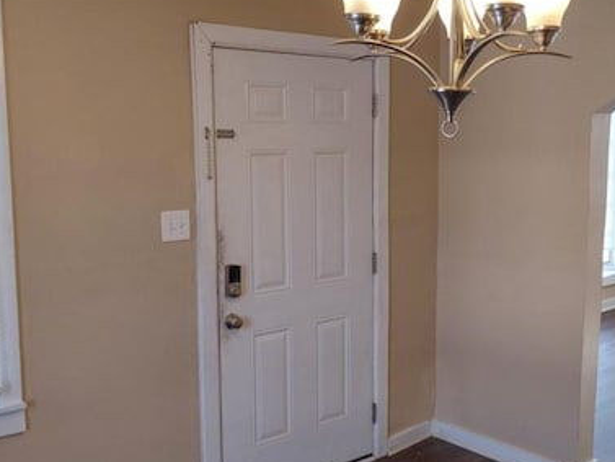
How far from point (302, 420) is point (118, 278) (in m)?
1.14

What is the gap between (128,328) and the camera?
9.47 feet

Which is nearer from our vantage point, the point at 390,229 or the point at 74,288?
the point at 74,288

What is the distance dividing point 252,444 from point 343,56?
5.91 feet

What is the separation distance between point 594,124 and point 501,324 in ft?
3.57

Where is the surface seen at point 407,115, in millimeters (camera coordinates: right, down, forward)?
(501, -581, 3605)

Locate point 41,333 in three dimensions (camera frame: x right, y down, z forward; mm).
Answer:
(-940, 367, 2696)

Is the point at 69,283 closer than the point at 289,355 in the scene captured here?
Yes

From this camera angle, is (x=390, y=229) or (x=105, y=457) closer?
(x=105, y=457)

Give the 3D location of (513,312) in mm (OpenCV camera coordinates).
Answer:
(1020, 405, 3505)

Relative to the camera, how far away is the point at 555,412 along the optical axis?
336 centimetres

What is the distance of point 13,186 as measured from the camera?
258 cm

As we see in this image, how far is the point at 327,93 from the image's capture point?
10.8 feet

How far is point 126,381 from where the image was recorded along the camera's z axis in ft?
9.53

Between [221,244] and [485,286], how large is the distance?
1396mm

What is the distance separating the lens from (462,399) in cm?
381

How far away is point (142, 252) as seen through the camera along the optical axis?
2.89 metres

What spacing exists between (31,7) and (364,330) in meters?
2.01

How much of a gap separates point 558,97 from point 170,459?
7.61ft

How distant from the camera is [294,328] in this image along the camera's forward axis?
334cm

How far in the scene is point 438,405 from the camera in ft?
12.9
